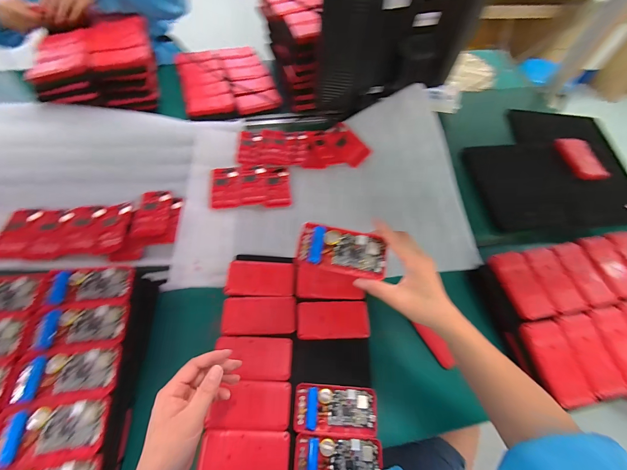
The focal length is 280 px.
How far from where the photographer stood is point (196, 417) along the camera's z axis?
0.301 m

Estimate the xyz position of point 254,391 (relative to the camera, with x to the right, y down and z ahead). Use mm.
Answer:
(-88, 235, 416)

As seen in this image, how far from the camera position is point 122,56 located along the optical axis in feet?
2.191

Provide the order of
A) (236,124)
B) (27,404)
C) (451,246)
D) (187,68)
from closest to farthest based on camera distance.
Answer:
(27,404)
(451,246)
(236,124)
(187,68)

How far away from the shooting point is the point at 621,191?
0.623 metres

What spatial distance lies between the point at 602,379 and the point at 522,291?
0.526ft

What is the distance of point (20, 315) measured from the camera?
1.314ft

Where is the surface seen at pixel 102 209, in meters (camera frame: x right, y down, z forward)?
(-0.446, -0.055, 0.585)

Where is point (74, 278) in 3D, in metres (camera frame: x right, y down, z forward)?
(-0.374, 0.068, 0.435)

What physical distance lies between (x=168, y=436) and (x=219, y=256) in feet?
0.982

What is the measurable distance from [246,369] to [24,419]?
0.884 ft

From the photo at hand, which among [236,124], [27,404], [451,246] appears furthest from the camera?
[236,124]

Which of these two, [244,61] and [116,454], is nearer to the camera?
[116,454]

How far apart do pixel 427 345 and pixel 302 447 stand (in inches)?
10.25

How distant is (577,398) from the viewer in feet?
1.385

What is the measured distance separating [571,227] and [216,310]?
77.5 cm

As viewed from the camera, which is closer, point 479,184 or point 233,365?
point 233,365

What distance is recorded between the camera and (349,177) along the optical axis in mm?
663

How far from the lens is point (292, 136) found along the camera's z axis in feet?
2.350

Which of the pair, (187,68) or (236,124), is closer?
(236,124)

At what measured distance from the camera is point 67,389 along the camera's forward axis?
1.201 feet

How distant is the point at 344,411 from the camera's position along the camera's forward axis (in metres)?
0.418

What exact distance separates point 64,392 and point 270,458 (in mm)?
287
